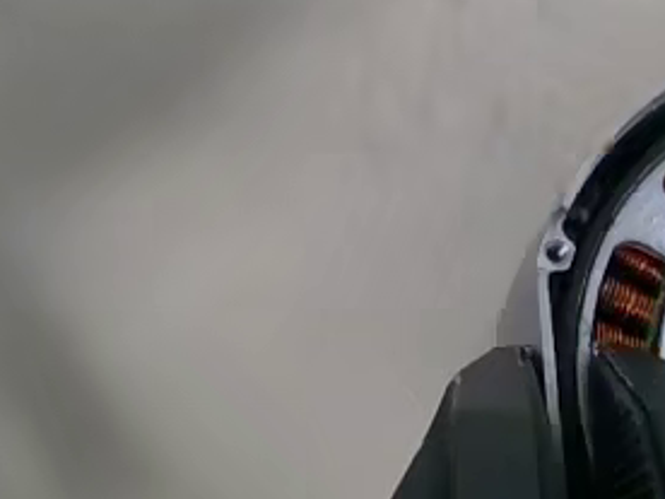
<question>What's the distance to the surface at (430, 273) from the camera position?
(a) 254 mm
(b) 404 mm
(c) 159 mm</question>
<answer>c</answer>
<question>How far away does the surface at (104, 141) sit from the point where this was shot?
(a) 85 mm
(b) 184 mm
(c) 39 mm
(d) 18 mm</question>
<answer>b</answer>
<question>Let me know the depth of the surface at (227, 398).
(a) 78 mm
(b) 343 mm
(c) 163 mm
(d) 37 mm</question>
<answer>c</answer>
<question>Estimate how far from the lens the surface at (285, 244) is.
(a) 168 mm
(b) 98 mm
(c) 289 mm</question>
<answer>a</answer>
